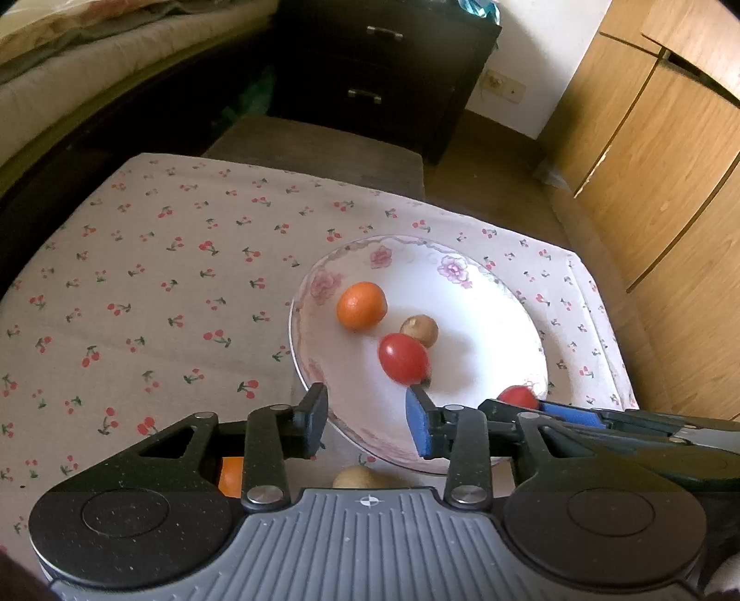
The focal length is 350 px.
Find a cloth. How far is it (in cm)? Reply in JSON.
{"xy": [139, 301], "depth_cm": 21.2}
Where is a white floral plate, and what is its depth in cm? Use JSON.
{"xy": [490, 305], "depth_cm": 27.4}
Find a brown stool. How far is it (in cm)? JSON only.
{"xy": [324, 148], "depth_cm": 41.4}
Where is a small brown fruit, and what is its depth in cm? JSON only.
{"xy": [420, 329], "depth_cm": 23.3}
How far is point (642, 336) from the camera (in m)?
0.635
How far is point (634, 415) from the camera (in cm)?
14.0
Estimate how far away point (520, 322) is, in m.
0.259
